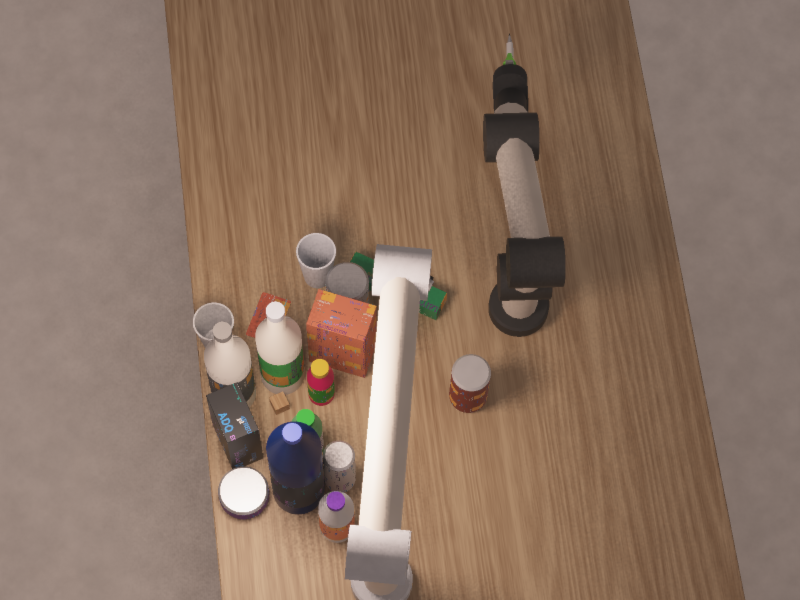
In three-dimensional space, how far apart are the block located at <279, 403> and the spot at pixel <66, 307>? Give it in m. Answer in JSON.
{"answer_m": 1.08}
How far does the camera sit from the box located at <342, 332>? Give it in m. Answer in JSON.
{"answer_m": 3.30}
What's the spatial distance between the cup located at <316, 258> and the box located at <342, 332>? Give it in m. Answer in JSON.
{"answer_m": 0.26}
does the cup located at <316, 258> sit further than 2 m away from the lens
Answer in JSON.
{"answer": true}
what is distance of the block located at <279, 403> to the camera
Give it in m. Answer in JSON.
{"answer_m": 3.41}
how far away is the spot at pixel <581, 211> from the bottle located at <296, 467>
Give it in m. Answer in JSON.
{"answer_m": 0.78}
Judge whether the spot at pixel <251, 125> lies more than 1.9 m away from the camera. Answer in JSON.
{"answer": true}
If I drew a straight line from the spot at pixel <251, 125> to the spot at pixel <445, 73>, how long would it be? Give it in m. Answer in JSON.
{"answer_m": 0.37}
